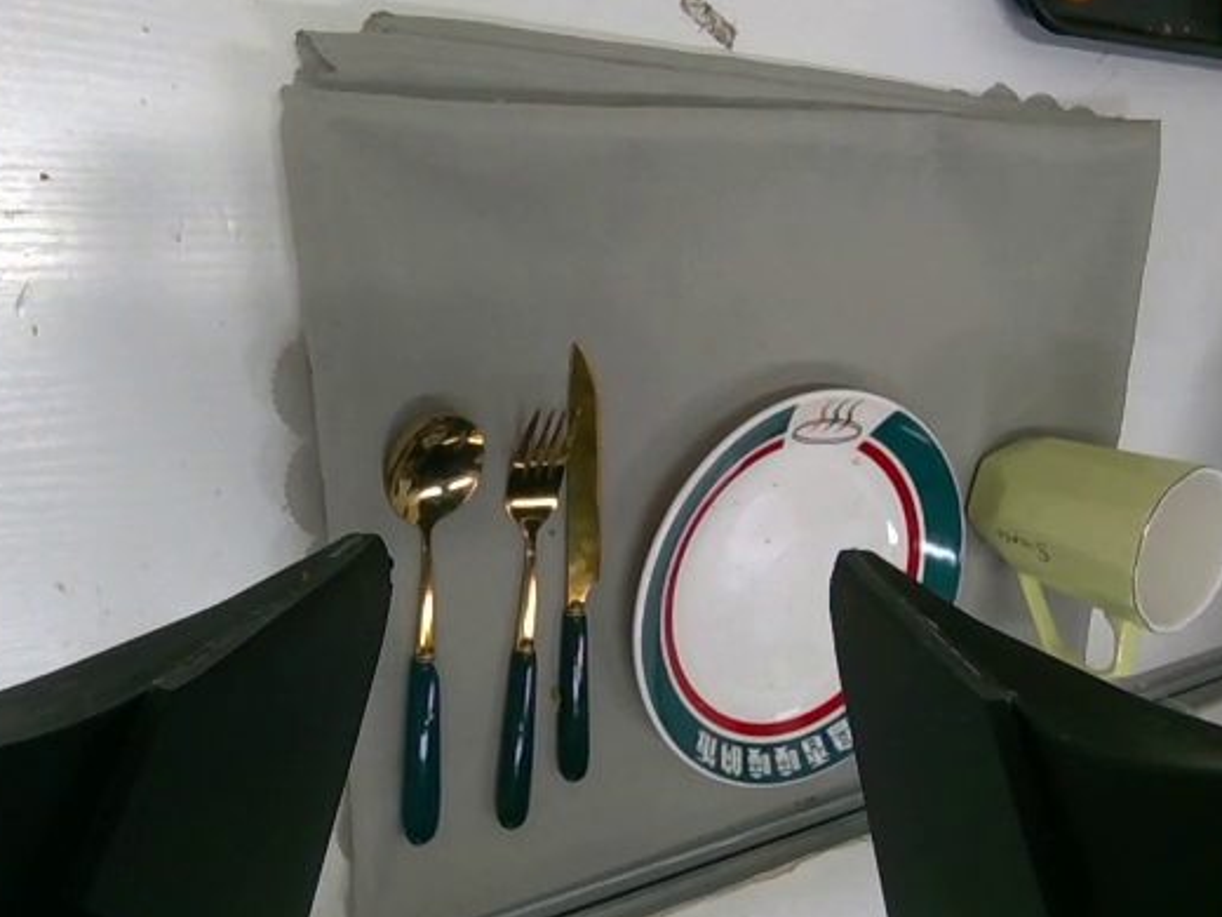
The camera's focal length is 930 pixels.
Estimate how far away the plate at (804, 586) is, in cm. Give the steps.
Physical size ~ 19.8 cm
Edges: (677, 755), (904, 409)
Size in the image = sqrt((904 - 677)**2 + (755 - 409)**2) = 414 px
Depth = focal length * physical size / size in the image = 930 * 19.8 / 414 = 44.5 cm
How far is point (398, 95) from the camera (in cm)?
31.9
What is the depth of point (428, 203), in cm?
33.0
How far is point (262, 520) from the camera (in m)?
0.336
